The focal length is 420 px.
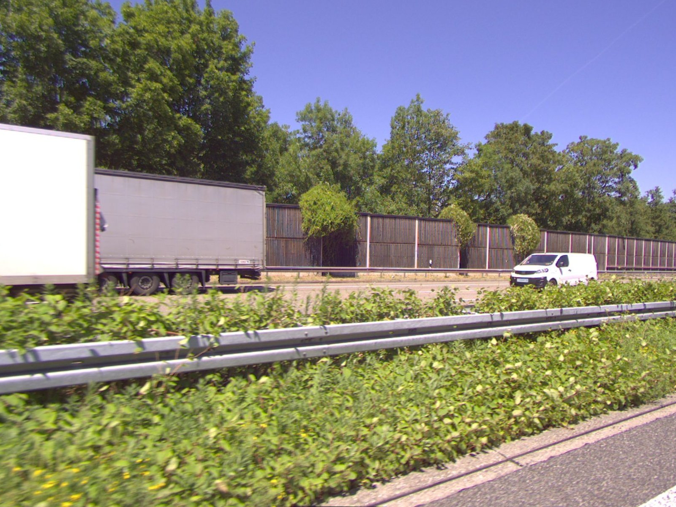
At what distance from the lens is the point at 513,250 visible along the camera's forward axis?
119ft

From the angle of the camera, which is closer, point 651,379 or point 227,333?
point 227,333

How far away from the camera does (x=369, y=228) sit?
2937cm

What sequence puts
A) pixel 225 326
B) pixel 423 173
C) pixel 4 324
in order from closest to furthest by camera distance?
pixel 4 324
pixel 225 326
pixel 423 173

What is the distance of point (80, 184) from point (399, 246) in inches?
992

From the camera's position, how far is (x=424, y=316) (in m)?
4.81

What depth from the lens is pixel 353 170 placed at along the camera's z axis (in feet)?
103

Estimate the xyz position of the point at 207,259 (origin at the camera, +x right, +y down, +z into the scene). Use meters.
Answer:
(-2.47, 0.11, 7.86)

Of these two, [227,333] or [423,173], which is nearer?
[227,333]

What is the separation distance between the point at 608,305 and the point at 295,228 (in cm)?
1189

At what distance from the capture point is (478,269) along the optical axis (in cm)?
3209

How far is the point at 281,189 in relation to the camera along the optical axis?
16.7m

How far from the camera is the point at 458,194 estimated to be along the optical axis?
3578 centimetres

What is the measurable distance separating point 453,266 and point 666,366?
25826mm

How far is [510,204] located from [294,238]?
95.0ft

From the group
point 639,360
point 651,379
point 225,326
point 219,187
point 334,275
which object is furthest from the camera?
point 334,275

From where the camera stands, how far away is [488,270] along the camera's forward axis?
35.5m

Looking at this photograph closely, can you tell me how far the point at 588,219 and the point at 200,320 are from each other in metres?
56.0

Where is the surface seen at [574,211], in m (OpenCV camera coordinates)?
(26.08, -4.41, 45.92)

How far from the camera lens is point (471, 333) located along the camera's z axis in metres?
5.35

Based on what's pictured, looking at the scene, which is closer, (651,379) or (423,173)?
(651,379)

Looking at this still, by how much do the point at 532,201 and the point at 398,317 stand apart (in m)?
40.9

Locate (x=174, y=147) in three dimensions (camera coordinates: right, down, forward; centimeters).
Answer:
(-295, -185, 754)
